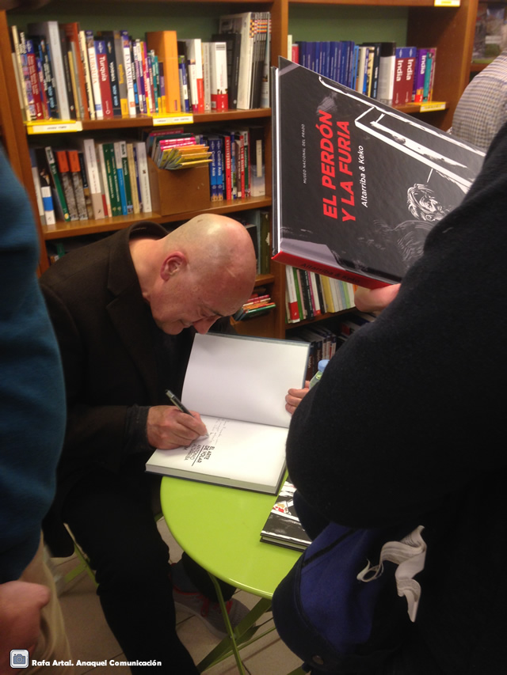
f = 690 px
What's the distance to the pen at [177, 402] from the camera position? Answer in a sentence. From the lens, the pen at [177, 402] is about 1.53 metres away.
